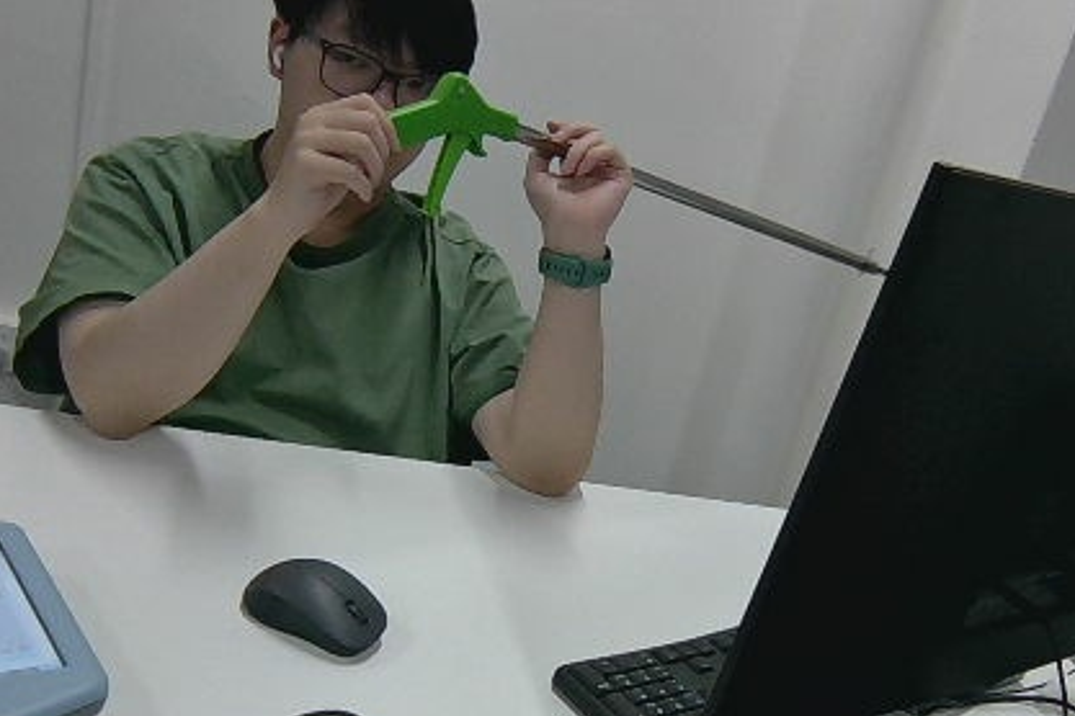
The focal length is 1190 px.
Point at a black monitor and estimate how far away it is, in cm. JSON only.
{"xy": [1055, 343], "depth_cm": 61.5}
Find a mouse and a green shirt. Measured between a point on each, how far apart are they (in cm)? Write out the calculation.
Mouse: pixel (305, 596), depth ≈ 85.1 cm
Green shirt: pixel (385, 336), depth ≈ 120.2 cm
Gap across the image ≈ 23.3 cm
Depth gap = 120.2 - 85.1 = 35.1 cm
Distance = √(gap across the image² + depth gap²) = √(23.3² + 35.1²) = 42.1 cm
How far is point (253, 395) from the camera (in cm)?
116.0
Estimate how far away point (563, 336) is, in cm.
110.8
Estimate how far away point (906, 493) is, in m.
0.603
